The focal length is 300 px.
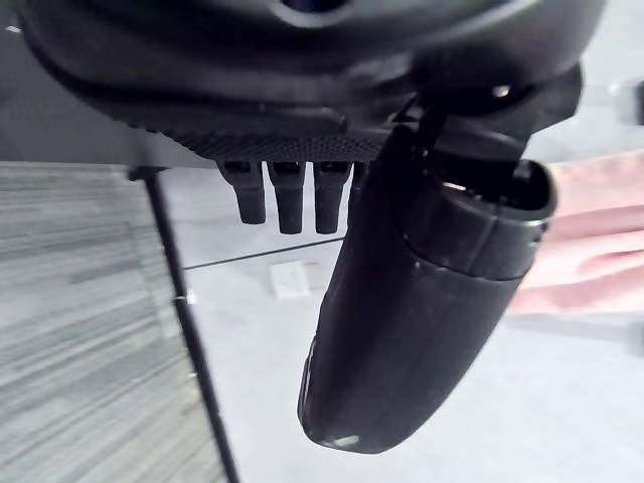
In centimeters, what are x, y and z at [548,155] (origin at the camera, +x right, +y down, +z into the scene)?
(33.2, -15.3, 48.1)

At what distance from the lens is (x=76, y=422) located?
68.4cm

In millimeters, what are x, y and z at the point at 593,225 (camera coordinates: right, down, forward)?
(354, -38, 423)

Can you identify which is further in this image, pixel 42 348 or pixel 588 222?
pixel 42 348

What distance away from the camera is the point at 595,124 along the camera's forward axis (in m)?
0.444

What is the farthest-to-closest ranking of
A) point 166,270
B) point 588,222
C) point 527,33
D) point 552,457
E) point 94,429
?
point 166,270 → point 94,429 → point 552,457 → point 588,222 → point 527,33

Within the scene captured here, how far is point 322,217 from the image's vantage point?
165 millimetres

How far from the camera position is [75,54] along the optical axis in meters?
0.045

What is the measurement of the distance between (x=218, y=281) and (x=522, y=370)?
740mm

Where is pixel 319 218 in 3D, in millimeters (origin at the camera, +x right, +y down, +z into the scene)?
(-10, -19, 166)

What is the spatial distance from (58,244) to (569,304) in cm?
102.2

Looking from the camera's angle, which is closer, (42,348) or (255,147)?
(255,147)

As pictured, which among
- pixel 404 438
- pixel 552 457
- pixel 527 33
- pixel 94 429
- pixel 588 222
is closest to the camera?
pixel 527 33

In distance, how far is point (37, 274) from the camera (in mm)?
662

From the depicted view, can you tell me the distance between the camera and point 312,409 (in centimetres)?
8.1

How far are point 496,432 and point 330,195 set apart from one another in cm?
68.8

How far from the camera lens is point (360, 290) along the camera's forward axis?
0.062m

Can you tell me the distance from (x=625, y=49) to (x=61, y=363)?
1.169 m

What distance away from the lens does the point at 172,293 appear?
3.072 ft

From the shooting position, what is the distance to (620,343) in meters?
0.492

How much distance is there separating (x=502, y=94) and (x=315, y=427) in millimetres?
85

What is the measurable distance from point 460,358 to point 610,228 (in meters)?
0.499

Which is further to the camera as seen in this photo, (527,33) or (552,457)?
(552,457)
